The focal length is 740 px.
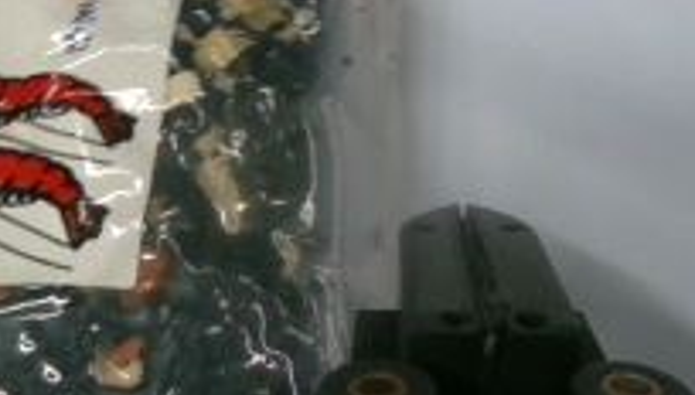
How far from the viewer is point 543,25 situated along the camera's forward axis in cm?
13.8

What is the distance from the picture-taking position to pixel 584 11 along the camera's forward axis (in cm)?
13.7

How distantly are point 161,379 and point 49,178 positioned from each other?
0.040m

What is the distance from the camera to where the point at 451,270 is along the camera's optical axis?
0.291ft

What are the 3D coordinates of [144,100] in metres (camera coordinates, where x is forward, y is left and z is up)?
(0.124, 0.033, 0.016)

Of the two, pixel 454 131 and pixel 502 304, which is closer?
pixel 502 304

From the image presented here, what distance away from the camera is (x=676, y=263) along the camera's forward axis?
0.117 metres

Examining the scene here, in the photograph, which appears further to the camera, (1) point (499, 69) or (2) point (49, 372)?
(1) point (499, 69)

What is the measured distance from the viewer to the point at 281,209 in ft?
0.379

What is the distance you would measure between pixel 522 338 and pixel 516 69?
0.244 feet

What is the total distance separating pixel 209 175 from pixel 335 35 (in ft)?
0.105

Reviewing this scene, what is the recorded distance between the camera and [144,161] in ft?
0.394

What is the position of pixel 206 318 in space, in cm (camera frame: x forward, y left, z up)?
(10.5, 2.0, -1.7)

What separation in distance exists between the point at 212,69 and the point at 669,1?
0.083 metres

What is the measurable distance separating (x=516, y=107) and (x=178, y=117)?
0.059 meters

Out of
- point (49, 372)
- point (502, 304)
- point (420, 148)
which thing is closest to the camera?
point (502, 304)

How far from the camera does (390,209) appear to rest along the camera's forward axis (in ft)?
0.401

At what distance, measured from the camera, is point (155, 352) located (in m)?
0.103

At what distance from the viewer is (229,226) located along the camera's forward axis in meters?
0.115

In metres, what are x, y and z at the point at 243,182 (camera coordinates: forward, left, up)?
(0.118, 0.016, 0.002)

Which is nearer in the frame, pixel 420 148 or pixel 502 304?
pixel 502 304

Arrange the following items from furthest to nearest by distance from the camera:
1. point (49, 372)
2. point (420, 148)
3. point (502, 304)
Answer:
1. point (420, 148)
2. point (49, 372)
3. point (502, 304)
